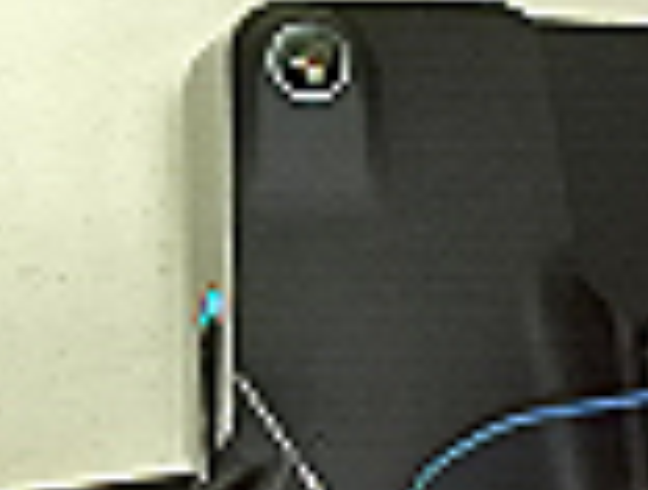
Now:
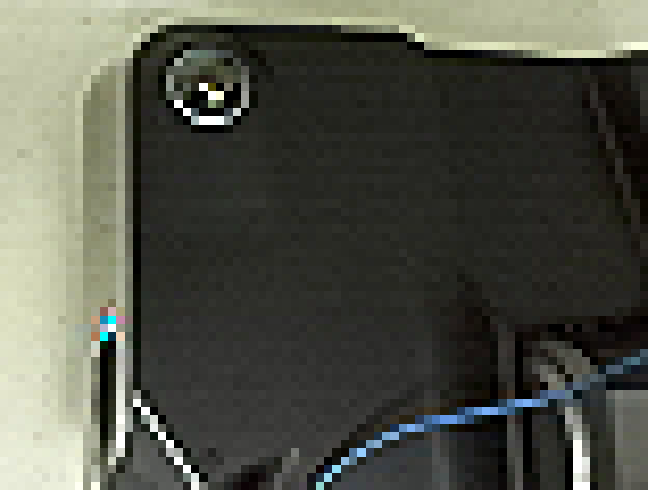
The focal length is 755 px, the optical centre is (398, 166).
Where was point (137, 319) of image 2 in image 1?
[237, 297]
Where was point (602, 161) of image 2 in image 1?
out of view
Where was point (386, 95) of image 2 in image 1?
[491, 67]
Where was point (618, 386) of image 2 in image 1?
out of view
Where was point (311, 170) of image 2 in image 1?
[413, 146]
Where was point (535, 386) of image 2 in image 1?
out of view
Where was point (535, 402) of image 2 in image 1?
out of view
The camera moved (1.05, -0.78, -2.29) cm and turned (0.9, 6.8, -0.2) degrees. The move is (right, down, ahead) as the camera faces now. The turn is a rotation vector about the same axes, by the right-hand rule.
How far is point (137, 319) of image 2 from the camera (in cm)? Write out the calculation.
Match in image 1: (237, 297)
Lens distortion: small
Without the rotation = (237, 297) rotated by (-0.9, -6.8, 0.2) degrees = (139, 313)
Shift in y = 313 - 319 = -6 px, too small to triangulate
Depth ≈ 44.6 cm
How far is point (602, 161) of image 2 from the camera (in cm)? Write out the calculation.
Match in image 1: out of view, so can't triangulate
Depth ≈ 64.9 cm
